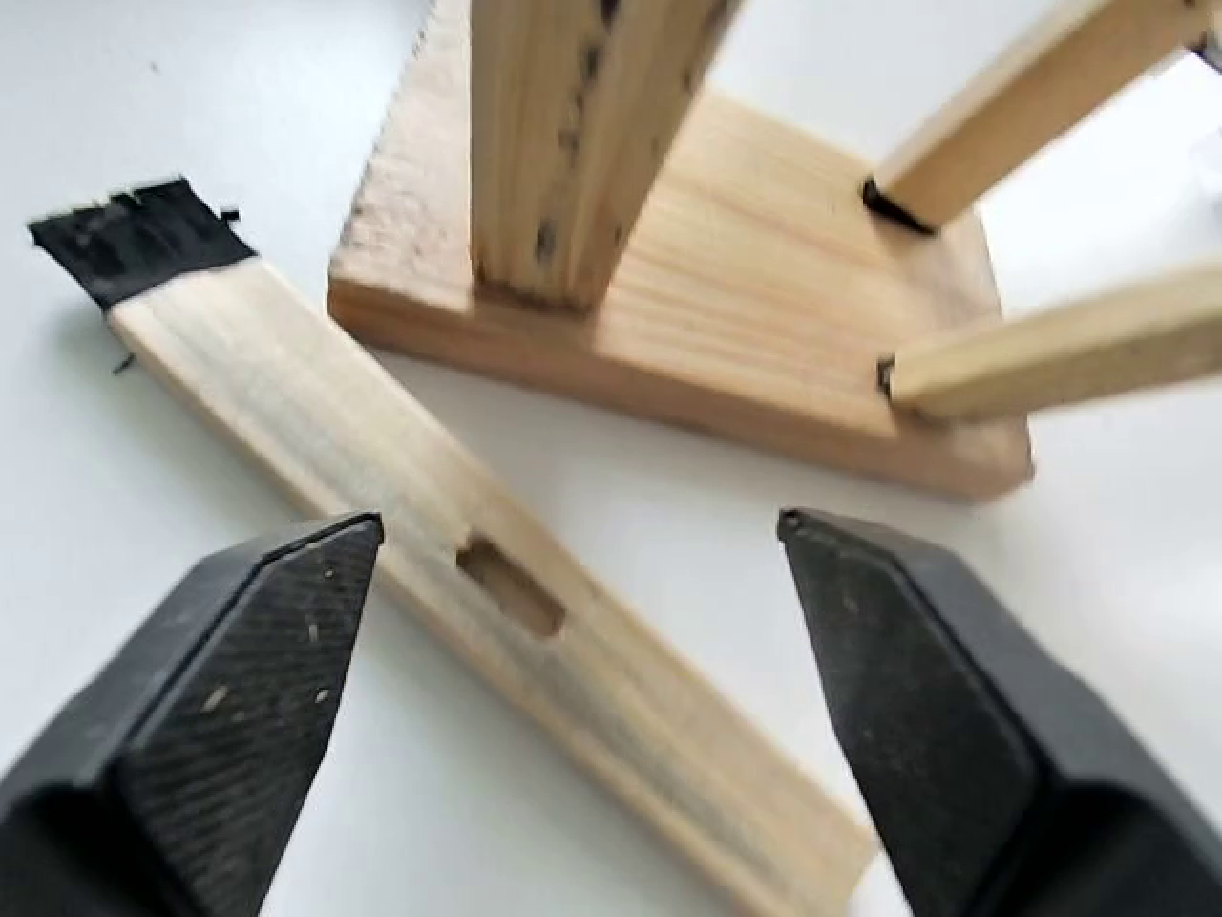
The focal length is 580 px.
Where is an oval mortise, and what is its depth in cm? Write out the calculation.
Location: (499, 577)
Endpoints: (468, 545), (556, 633)
Size in pixels = √((556 - 468)² + (633 - 545)²) = 124 px
Physical size ≈ 2.9 cm
Distance = focal length × physical size / size in pixels = 580 × 2.9 / 124 = 13.6 cm
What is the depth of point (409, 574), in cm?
12.7
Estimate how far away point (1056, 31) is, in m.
0.152
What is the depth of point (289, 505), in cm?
13.5
